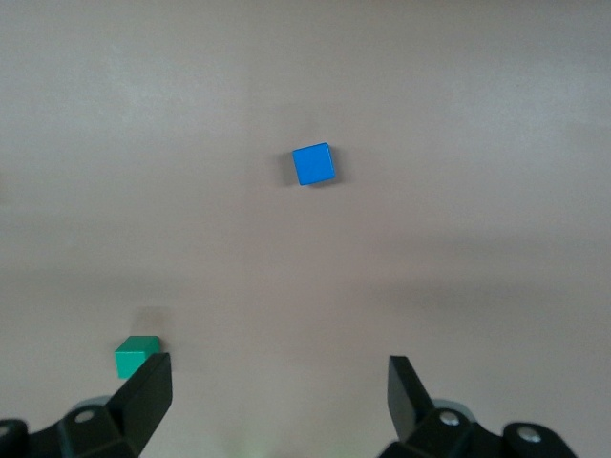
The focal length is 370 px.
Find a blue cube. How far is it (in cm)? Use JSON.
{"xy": [313, 164], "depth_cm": 50.6}
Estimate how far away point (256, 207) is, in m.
0.57
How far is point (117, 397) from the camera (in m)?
0.12
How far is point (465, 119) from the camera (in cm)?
54.0
